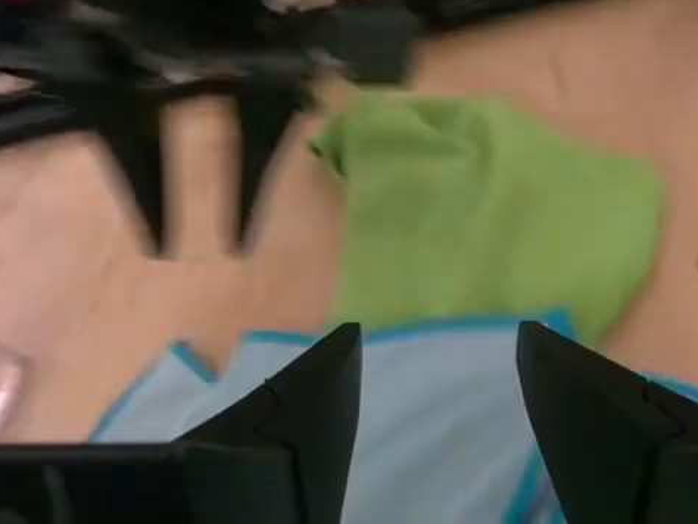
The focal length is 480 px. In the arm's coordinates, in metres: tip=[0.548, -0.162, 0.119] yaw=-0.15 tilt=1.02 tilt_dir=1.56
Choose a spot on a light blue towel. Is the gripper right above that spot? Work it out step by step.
Light blue towel: pixel (448, 467)
Going straight down, the gripper lands at: (481, 457)
Error right in the picture ≈ -0.013 m
Error up in the picture ≈ -0.002 m
Picture right, in the arm's axes = (cos(yaw), sin(yaw)) = (cos(-0.15), sin(-0.15)) = (0.989, -0.149)
Picture up, in the arm's axes = (-sin(yaw), cos(yaw)) = (0.149, 0.989)
Move = error right × picture right + error up × picture up = -0.013 × (0.989, -0.149) + (-0.002) × (0.149, 0.989) = (-0.013, 0.000) m
Target = tip + move = (0.548, -0.162) + (-0.013, 0.000) = (0.535, -0.162) m
Distance to move = √((-0.013)² + 0.000²) = 0.013 m
Lined up (within 0.02 m)? 0.013 < 0.02, so yes
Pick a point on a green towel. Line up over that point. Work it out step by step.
Green towel: pixel (504, 217)
Going straight down, the gripper lands at: (481, 457)
Error right in the picture ≈ 0.024 m
Error up in the picture ≈ 0.103 m
Picture right, in the arm's axes = (cos(yaw), sin(yaw)) = (cos(-0.15), sin(-0.15)) = (0.989, -0.149)
Picture up, in the arm's axes = (-sin(yaw), cos(yaw)) = (0.149, 0.989)
Move = error right × picture right + error up × picture up = 0.024 × (0.989, -0.149) + 0.103 × (0.149, 0.989) = (0.039, 0.098) m
Target = tip + move = (0.548, -0.162) + (0.039, 0.098) = (0.587, -0.064) m
Distance to move = √(0.039² + 0.098²) = 0.105 m
Already lined up (within 0.02 m)? 0.105 ≥ 0.02, so no
